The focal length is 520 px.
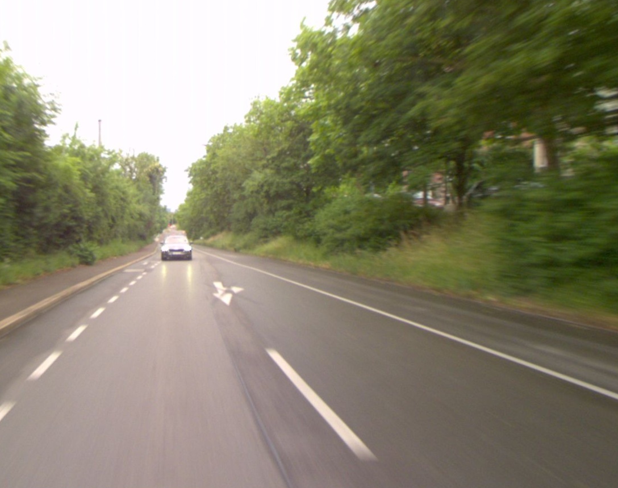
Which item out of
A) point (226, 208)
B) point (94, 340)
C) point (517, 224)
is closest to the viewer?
point (94, 340)

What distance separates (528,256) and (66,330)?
927 cm

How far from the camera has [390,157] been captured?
1787cm

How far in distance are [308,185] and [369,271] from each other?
42.9 ft

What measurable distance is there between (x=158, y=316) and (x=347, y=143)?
475 inches

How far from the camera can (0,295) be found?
36.5 feet

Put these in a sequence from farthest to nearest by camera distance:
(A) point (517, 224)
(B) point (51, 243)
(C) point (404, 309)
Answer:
(B) point (51, 243)
(A) point (517, 224)
(C) point (404, 309)

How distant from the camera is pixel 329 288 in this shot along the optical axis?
16.0m

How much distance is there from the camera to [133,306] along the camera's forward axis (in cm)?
1088

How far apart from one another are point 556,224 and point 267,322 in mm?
5882

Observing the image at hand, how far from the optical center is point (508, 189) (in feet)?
40.9

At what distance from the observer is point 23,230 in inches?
577

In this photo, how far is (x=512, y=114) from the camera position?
477 inches

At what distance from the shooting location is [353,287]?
16.7 metres

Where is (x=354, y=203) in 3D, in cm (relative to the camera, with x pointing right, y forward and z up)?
(190, 2703, 201)

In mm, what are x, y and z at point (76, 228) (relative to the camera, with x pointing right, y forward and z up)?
(-10392, 21457, 663)

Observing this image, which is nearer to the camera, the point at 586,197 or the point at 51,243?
the point at 586,197

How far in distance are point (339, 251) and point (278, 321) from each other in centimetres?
1509

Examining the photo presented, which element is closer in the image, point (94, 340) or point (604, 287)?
point (94, 340)

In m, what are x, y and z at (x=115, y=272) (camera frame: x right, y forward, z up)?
(-7.41, 18.71, -1.13)

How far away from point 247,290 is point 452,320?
5368mm

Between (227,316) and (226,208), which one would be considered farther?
(226,208)

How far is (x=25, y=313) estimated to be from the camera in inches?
351
